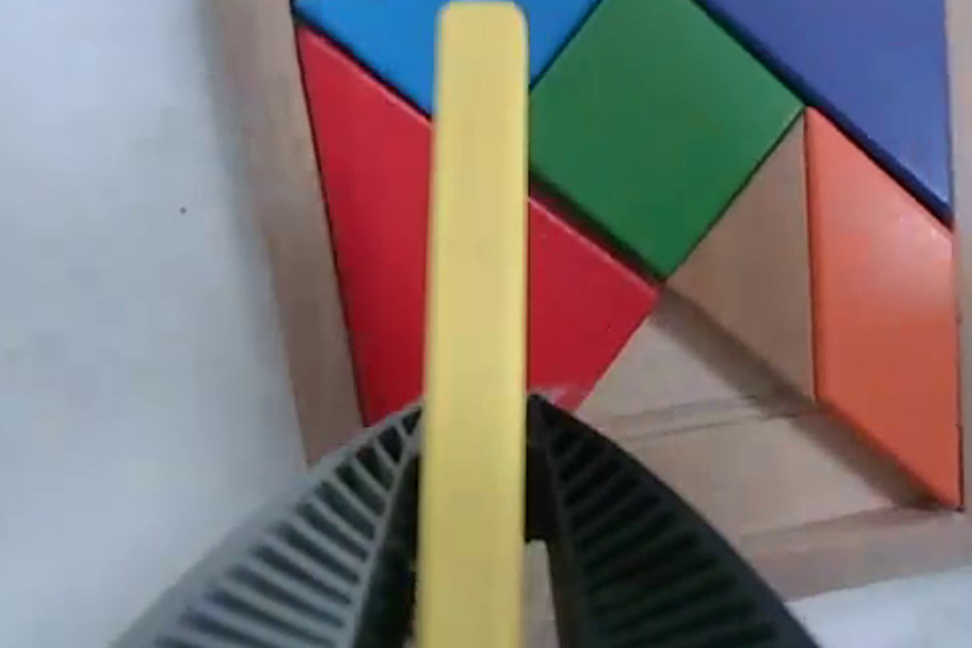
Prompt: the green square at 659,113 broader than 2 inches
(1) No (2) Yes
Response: 1

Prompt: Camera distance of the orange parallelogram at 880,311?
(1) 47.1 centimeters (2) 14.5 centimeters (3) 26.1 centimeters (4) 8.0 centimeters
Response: 2

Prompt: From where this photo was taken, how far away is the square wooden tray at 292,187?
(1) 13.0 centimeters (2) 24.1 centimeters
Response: 1

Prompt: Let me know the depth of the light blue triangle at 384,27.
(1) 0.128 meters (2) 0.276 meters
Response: 1

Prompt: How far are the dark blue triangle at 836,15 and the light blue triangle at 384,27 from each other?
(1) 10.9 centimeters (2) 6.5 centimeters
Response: 2

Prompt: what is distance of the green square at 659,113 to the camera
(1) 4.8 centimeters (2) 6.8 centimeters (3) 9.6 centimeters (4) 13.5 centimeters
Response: 4

